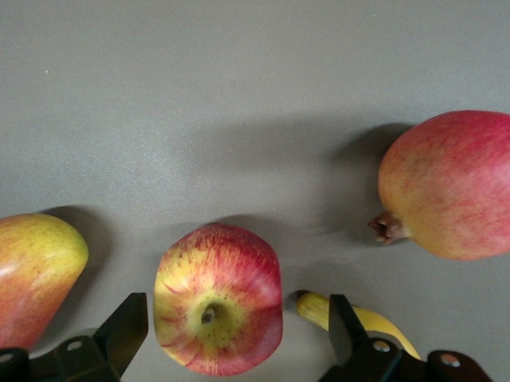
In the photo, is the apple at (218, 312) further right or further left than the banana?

Left.

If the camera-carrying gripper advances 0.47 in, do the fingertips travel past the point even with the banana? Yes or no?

No.

